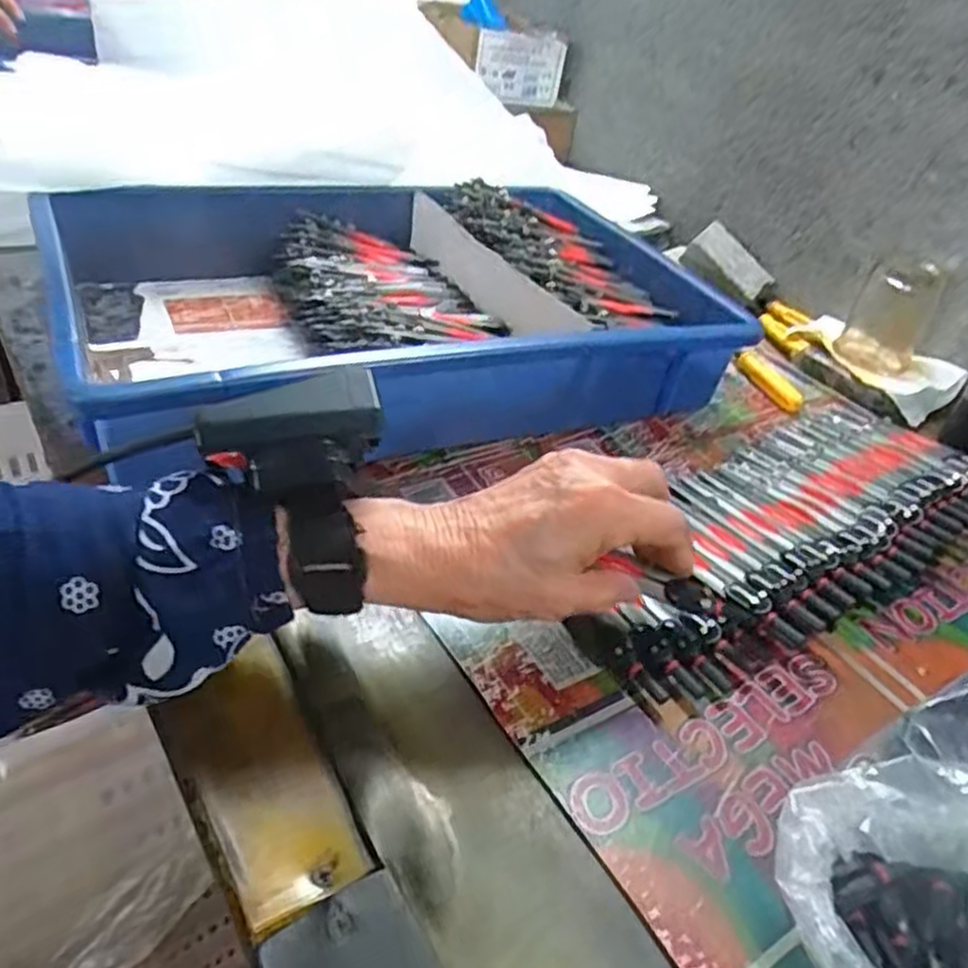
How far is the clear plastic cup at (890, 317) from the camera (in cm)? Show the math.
Edges: (919, 260), (868, 371)
Physical size: about 9.8 cm
Apparent size = sqrt((919 - 868)^2 + (371 - 260)^2) = 122 px
Focal length: about 750 px
Distance = focal length * physical size / apparent size = 750 * 9.8 / 122 = 60.2 cm
